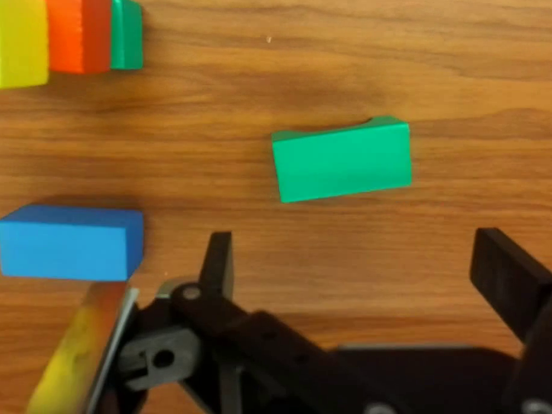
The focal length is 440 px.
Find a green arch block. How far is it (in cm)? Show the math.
Position in the image: (345, 164)
Opposite edges: (275, 168), (410, 149)
Size in pixels = √((410 − 275)² + (168 − 149)²) = 136 px
Physical size ≈ 6.1 cm
Depth = focal length × physical size ÷ size in pixels = 440 × 6.1 ÷ 136 = 19.7 cm
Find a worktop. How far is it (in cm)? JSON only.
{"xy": [528, 179], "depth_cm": 24.1}
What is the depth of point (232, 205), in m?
0.24
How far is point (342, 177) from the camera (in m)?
0.20
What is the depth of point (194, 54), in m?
0.22
